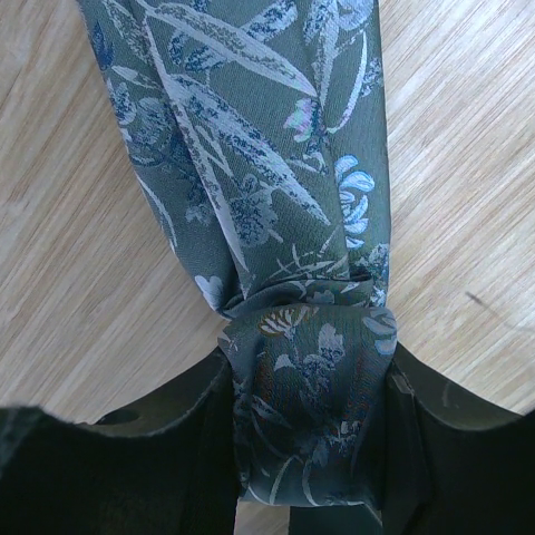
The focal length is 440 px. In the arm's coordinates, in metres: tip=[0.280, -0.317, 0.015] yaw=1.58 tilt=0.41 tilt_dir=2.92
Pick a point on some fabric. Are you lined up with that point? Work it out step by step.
Fabric: pixel (247, 100)
Where the gripper would land: (312, 323)
Gap right in the picture: about -0.015 m
Gap up in the picture: about 0.072 m
Picture right, in the arm's axes = (cos(yaw), sin(yaw)) = (cos(1.58), sin(1.58)) = (-0.009, 1.000)
Picture up, in the arm's axes = (-sin(yaw), cos(yaw)) = (-1.000, -0.009)
Move = gap right * picture right + gap up * picture up = -0.015 * (-0.009, 1.000) + 0.072 * (-1.000, -0.009) = (-0.072, -0.016) m
Target = tip + move = (0.280, -0.317) + (-0.072, -0.016) = (0.208, -0.333) m
Length of the move = sqrt((-0.072)^2 + (-0.016)^2) = 0.074 m
Lined up (within 0.02 m)? 0.074 >= 0.02, so no
